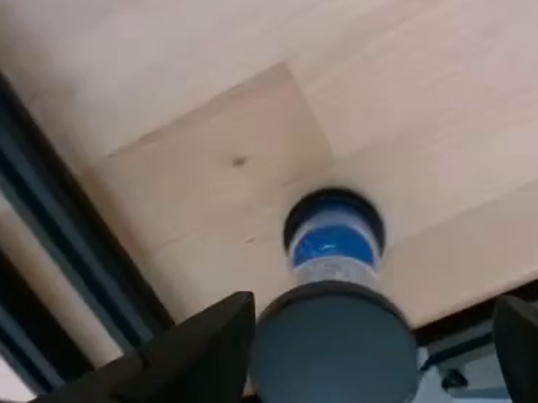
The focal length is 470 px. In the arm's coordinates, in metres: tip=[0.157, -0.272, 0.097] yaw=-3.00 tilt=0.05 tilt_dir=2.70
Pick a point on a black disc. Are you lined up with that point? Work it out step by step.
Black disc: at (334, 373)
Where the gripper would land: (366, 291)
Gap right in the image ≈ -0.007 m
Gap up in the image ≈ -0.024 m
Image right, in the arm's axes = (cos(yaw), sin(yaw)) = (cos(-3.00), sin(-3.00)) = (-0.990, -0.141)
Image up, in the arm's axes = (-sin(yaw), cos(yaw)) = (0.141, -0.990)
Move = gap right * image right + gap up * image up = -0.007 * (-0.990, -0.141) + (-0.024) * (0.141, -0.990) = (0.004, 0.025) m
Target = tip + move = (0.157, -0.272) + (0.004, 0.025) = (0.161, -0.247) m
Length of the move = sqrt(0.004^2 + 0.025^2) = 0.025 m
Lined up (within 0.02 m)? 0.025 >= 0.02, so no
